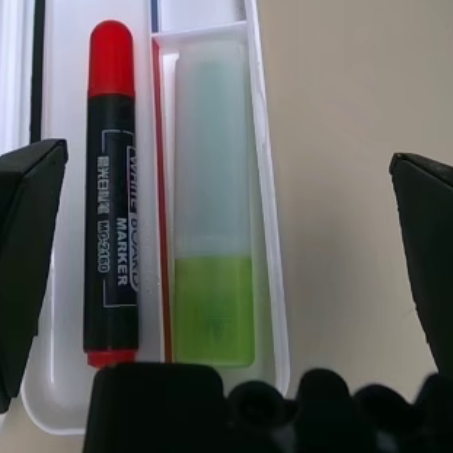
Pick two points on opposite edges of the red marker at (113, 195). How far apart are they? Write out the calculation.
Actual size ≈ 1.7 cm
Endpoints: (86, 195), (137, 195)
Apparent size = 137 - 86 = 51 px
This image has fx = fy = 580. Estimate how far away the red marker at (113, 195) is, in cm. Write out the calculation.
Distance from the camera = focal length · actual size / apparent size = 580 · 1.7 / 51 = 19.3 cm
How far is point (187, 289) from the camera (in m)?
0.184
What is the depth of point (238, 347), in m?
0.179
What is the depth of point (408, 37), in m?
0.208
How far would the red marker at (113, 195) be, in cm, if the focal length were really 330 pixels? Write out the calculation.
Distance from the camera = focal length · actual size / apparent size = 330 · 1.7 / 51 = 11.0 cm
